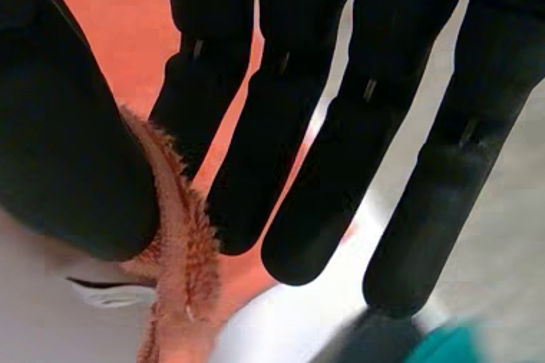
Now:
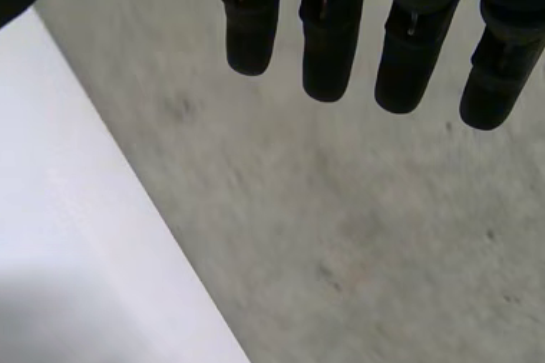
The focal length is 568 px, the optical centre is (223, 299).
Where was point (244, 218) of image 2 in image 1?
[409, 126]
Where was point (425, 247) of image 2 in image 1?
out of view
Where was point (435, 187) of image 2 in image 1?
out of view
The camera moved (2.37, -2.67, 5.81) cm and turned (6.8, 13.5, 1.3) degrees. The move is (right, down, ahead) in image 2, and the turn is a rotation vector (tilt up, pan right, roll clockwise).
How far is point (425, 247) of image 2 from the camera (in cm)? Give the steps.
Match in image 1: out of view, so can't triangulate
Estimated depth ~ 50.0 cm
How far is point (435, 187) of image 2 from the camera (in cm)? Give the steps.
Match in image 1: out of view, so can't triangulate
Estimated depth ~ 48.9 cm
